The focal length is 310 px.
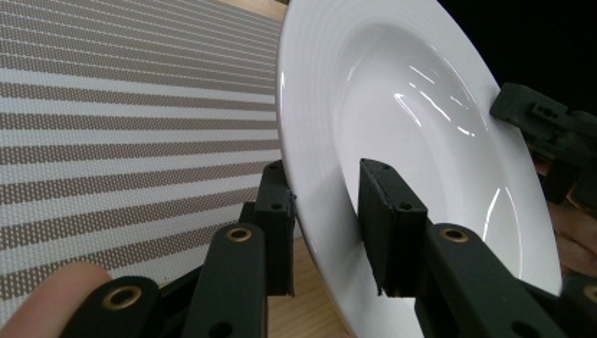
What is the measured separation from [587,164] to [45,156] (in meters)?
0.32

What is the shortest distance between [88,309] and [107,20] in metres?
0.28

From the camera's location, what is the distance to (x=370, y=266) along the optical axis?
0.10 meters

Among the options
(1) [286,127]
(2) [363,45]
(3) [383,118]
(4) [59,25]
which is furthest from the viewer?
(4) [59,25]

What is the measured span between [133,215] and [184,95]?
11.7 cm

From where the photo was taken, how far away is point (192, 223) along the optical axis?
203 millimetres

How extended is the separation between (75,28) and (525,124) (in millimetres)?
322

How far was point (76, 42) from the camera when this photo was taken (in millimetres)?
225

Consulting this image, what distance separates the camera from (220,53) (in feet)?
1.06

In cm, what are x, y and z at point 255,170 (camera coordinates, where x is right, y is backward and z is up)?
(-3.6, -26.1, -0.1)

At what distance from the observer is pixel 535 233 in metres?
0.19

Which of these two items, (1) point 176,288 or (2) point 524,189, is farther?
(2) point 524,189

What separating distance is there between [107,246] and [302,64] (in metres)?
0.14

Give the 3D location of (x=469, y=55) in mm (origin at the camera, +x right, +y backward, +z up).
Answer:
(114, -205, 75)

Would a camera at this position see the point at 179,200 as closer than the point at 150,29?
Yes

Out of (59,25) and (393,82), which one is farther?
(59,25)

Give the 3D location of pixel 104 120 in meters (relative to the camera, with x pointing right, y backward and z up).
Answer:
(-0.128, -0.205, 0.032)

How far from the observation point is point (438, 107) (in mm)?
197

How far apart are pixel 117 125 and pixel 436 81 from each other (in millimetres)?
210

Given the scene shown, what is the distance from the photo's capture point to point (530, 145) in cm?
22.1

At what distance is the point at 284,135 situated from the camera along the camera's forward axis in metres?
0.09

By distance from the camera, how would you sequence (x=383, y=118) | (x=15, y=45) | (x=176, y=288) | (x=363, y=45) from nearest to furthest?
(x=176, y=288), (x=363, y=45), (x=383, y=118), (x=15, y=45)

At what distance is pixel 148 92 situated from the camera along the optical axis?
0.24 m
